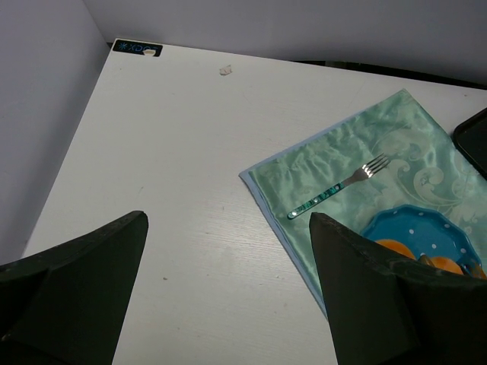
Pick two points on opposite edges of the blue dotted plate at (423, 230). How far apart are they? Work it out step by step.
Physical size ~ 16.6 cm
Edge pixels: (370, 222), (469, 243)
Size in pixels = sqrt((469 - 370)**2 + (243 - 222)**2) = 101 px
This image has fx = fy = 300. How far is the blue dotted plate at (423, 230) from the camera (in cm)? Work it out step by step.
Depth = focal length * physical size / size in pixels = 300 * 16.6 / 101 = 49.3 cm
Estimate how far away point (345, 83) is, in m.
0.631
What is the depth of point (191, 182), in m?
0.555
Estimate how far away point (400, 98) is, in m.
0.611
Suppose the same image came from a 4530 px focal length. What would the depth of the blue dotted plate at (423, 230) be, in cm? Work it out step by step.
Depth = focal length * physical size / size in pixels = 4530 * 16.6 / 101 = 744.5 cm
